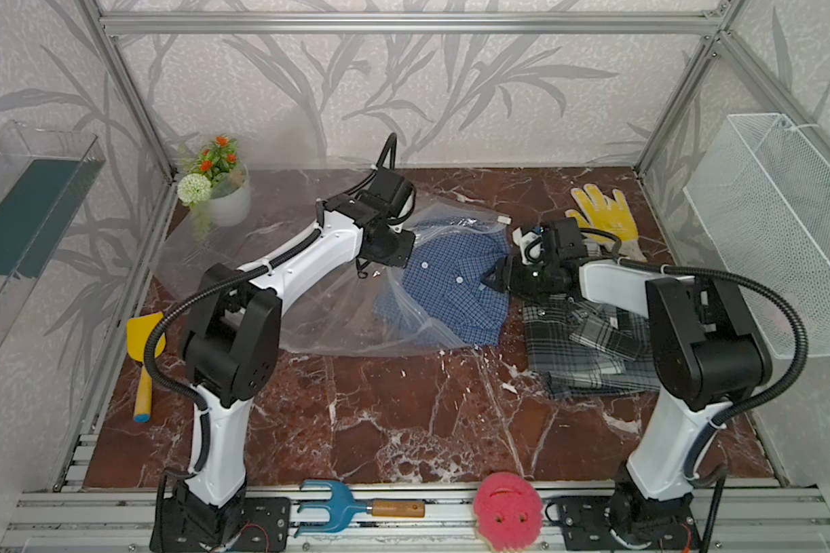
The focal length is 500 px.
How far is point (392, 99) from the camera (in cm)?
112.8
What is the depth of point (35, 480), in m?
0.817
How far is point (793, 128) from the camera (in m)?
0.782
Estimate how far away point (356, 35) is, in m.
1.005
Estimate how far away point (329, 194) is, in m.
1.176
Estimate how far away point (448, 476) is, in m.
0.797
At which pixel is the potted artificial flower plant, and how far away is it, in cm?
(218, 191), 100.7 cm
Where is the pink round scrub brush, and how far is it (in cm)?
(508, 508), 73.3 cm
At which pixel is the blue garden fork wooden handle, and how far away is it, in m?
(345, 509), 0.745 m
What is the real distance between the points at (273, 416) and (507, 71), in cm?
82.1
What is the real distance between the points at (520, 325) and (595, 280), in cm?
28.5
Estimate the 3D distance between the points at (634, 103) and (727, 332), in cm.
73.1
